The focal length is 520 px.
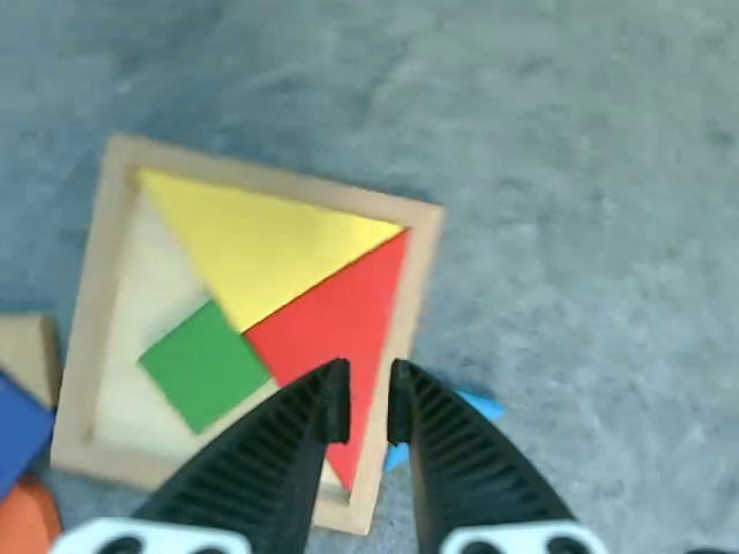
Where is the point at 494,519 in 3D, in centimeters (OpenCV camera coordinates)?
(1.7, 3.7, 8.0)

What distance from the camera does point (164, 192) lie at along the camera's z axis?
186 millimetres

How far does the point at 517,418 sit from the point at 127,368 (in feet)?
0.479

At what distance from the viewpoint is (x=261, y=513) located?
0.260 feet

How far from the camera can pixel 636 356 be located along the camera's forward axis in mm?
187

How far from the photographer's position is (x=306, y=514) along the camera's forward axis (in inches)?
3.77

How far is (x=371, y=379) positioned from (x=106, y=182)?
0.386ft

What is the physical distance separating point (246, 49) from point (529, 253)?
0.127 metres

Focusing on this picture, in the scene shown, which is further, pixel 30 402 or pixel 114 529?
pixel 30 402

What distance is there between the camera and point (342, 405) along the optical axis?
11.5 centimetres

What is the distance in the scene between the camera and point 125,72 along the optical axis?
19.3 cm

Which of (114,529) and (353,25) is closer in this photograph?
(114,529)

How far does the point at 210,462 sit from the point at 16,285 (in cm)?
16.0

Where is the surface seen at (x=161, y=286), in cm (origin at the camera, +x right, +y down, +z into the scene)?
(-8.2, 0.3, 19.4)

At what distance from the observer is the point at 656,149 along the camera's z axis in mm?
184

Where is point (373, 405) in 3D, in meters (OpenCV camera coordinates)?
(-0.003, 0.046, 0.185)

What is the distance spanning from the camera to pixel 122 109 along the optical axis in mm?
194

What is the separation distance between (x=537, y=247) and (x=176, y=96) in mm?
143

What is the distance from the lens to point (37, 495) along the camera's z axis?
0.640 ft

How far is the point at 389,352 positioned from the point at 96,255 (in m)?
0.111
